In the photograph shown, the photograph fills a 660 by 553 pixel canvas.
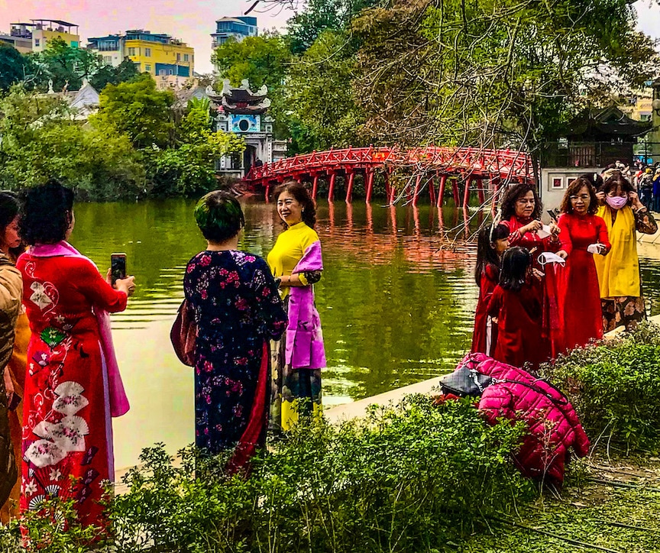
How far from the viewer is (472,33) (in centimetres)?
887

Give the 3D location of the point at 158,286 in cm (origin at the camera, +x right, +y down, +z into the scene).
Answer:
(-242, 13, 1400)

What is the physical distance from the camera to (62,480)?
3578mm

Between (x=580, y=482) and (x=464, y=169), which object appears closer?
(x=580, y=482)

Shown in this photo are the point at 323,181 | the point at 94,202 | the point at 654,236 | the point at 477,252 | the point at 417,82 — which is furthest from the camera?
the point at 323,181

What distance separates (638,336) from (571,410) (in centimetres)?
172

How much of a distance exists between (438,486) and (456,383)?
0.88 m

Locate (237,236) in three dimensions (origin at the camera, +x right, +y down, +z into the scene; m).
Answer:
(-0.35, -0.15, 3.80)

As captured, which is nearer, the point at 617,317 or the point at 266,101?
the point at 617,317

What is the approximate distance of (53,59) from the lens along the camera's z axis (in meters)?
58.1

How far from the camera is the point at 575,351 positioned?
5184 millimetres

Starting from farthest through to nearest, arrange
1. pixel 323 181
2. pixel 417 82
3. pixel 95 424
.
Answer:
1. pixel 323 181
2. pixel 417 82
3. pixel 95 424

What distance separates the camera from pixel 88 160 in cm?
3534

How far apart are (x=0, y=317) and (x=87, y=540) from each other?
2.55 feet

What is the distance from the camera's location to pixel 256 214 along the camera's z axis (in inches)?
1190

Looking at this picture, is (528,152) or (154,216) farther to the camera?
(154,216)

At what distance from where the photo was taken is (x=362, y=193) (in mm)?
40438

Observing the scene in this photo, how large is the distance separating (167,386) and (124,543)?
4.82m

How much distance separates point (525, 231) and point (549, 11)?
1698 mm

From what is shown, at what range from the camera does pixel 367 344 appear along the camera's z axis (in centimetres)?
942

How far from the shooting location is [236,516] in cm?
306

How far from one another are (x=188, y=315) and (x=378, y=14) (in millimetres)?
8800

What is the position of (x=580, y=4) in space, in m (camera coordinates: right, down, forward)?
(3.18, -3.45, 12.59)
